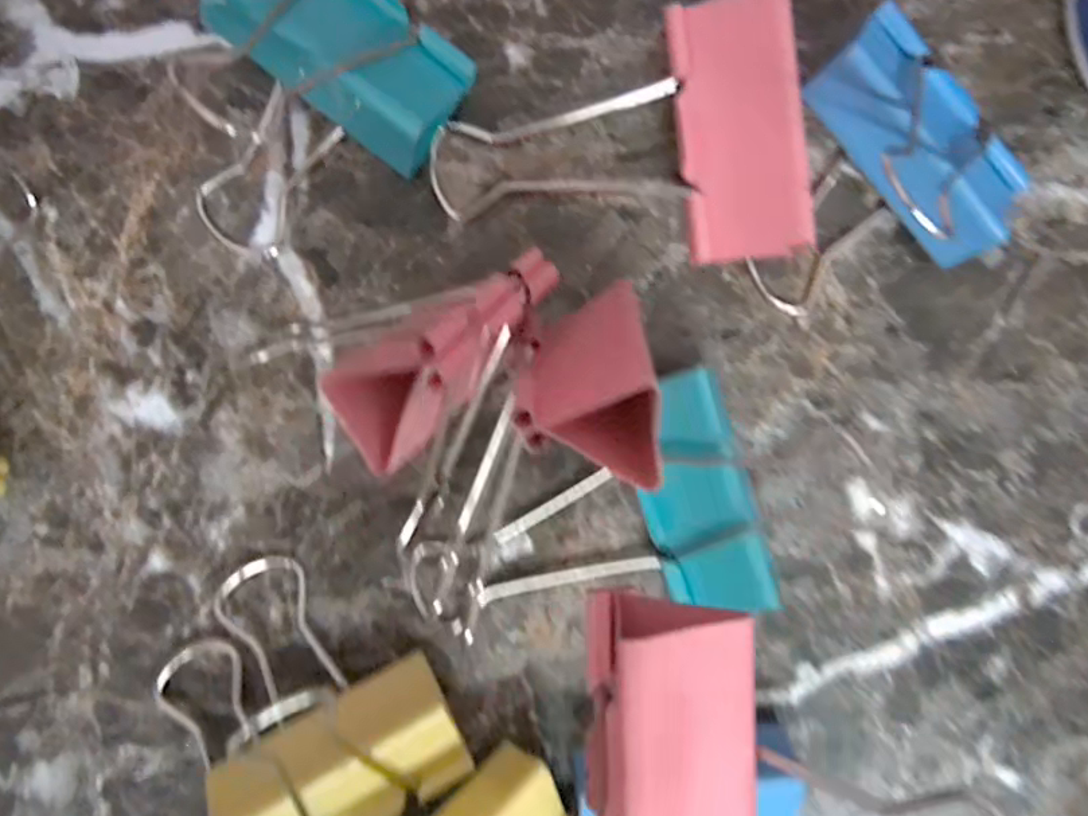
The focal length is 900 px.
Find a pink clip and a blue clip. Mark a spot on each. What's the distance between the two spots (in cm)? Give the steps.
Pink clip: at (732, 43), depth ≈ 18.8 cm
Blue clip: at (893, 105), depth ≈ 18.7 cm
Offset in the image plane ≈ 3.5 cm
Depth offset = 18.8 - 18.7 = 0.1 cm
Total distance = sqrt(offset in the image plane^2 + depth offset^2) = sqrt(3.5^2 + 0.1^2) = 3.5 cm
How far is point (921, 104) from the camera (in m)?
0.190
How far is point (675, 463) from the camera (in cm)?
19.5
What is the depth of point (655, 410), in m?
0.163
